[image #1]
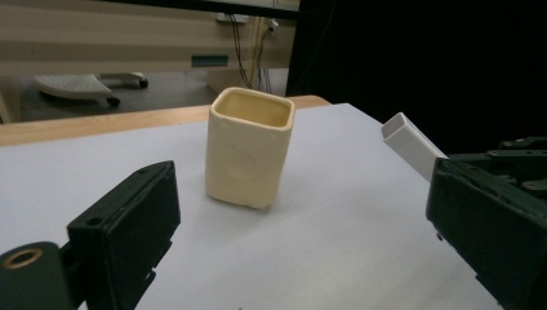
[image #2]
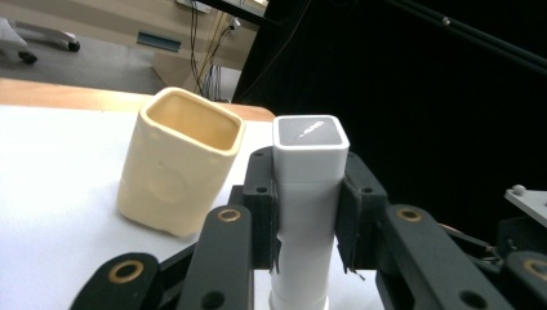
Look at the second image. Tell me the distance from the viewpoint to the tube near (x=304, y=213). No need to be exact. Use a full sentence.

Along the camera's viewing axis, the tube near (x=304, y=213) is 0.09 m out.

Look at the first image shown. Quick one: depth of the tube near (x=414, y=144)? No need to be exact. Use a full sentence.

The range from the camera to the tube near (x=414, y=144) is 0.19 m.

